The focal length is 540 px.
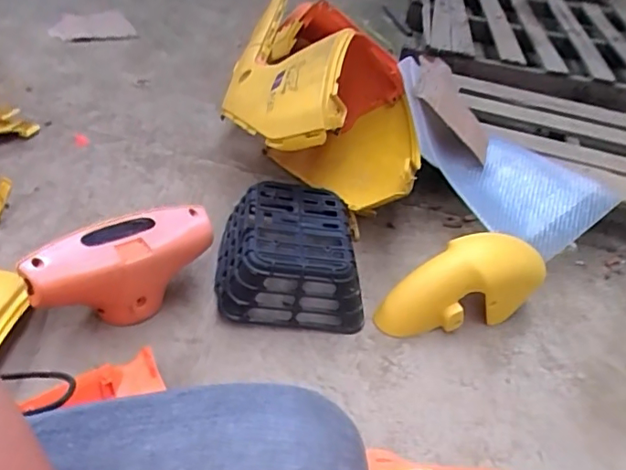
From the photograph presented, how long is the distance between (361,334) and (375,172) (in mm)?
414

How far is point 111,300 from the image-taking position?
0.885 metres

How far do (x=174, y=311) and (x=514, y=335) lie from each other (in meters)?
0.631

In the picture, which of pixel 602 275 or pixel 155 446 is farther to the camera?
pixel 602 275

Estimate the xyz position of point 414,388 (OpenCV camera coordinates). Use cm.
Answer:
(16.8, 25.4, 89.8)

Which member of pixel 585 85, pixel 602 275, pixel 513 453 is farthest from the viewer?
pixel 585 85

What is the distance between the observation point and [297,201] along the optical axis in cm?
107.7

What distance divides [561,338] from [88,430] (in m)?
0.945

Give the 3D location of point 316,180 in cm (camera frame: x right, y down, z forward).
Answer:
(0.9, -13.6, 135.3)

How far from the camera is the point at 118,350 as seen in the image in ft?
2.989

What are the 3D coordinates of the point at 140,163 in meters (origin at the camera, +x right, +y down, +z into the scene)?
(-0.439, -0.182, 1.375)

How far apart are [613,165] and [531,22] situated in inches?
42.75

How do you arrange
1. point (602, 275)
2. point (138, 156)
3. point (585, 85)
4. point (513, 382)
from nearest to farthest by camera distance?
point (513, 382), point (602, 275), point (138, 156), point (585, 85)

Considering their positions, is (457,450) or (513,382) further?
(513,382)

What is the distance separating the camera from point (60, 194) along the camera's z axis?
125.1 centimetres

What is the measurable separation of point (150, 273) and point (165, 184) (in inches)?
19.13

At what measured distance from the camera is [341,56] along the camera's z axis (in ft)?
3.113

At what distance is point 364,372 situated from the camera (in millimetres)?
906

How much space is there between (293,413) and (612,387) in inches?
34.39

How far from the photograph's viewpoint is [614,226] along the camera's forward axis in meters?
1.283

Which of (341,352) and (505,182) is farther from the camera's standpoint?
(505,182)

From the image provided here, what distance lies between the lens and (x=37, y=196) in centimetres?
120.6

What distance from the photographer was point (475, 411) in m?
0.867
